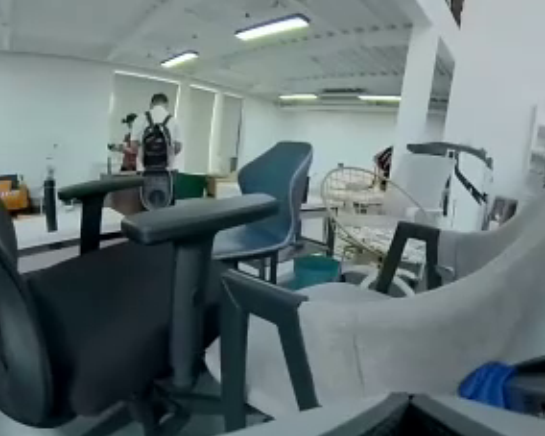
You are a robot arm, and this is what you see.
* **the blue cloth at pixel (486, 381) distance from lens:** 0.19 meters
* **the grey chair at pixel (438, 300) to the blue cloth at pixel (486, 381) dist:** 0.11 meters
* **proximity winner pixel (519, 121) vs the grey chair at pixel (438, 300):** The grey chair at pixel (438, 300)
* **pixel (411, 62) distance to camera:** 2.64 meters
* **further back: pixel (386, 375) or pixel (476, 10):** Pixel (476, 10)
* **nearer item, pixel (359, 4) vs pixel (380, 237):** Pixel (380, 237)
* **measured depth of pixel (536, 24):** 2.20 meters
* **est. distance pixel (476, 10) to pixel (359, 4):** 1.58 meters
